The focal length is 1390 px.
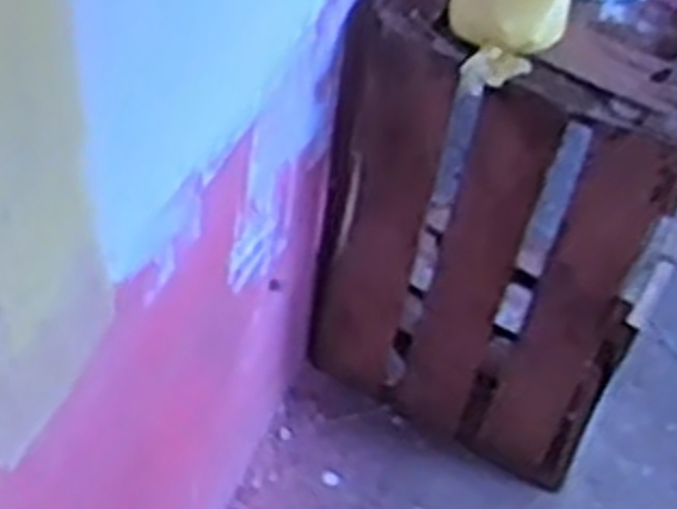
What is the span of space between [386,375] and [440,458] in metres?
0.122

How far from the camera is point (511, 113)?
4.371 feet

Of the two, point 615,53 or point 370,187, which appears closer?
point 615,53

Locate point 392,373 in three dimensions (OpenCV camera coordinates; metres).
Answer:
(0.065, 0.145, 1.706)

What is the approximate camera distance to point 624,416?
180.6 cm

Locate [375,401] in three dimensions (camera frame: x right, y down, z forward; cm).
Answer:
(4.6, 18.6, 176.3)

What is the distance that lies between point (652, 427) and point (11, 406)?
3.480 feet

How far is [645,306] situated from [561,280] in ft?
0.295

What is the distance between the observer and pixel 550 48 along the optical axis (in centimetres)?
139.0

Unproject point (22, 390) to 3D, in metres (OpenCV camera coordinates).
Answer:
(-0.223, 0.096, 0.962)

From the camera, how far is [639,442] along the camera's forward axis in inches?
70.12

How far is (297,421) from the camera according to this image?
167.8 centimetres

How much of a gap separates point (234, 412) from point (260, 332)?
0.107 metres

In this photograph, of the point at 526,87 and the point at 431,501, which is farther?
the point at 431,501

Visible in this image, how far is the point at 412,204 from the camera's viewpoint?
1.567 metres

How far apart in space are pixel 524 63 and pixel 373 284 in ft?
1.450

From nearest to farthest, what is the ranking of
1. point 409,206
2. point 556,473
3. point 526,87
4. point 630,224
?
point 526,87
point 630,224
point 409,206
point 556,473

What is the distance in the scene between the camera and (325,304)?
1.688m

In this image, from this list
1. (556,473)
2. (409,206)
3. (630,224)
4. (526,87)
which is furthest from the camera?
(556,473)

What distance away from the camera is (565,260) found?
147.4cm

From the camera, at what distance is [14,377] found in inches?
36.24

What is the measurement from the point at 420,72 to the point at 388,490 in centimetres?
54.8

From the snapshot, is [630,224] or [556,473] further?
[556,473]
